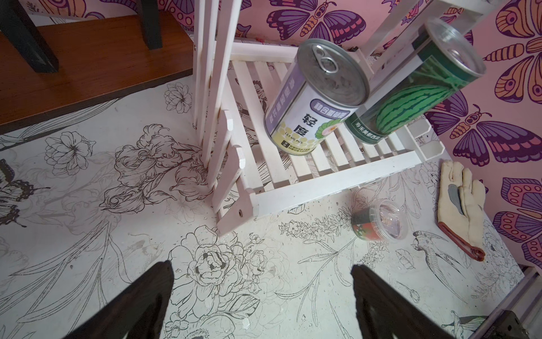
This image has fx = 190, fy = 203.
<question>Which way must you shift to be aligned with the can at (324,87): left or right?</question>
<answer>right</answer>
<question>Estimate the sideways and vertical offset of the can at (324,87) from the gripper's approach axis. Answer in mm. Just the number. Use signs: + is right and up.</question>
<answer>51, 71</answer>
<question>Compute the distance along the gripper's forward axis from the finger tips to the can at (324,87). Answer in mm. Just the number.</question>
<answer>104</answer>
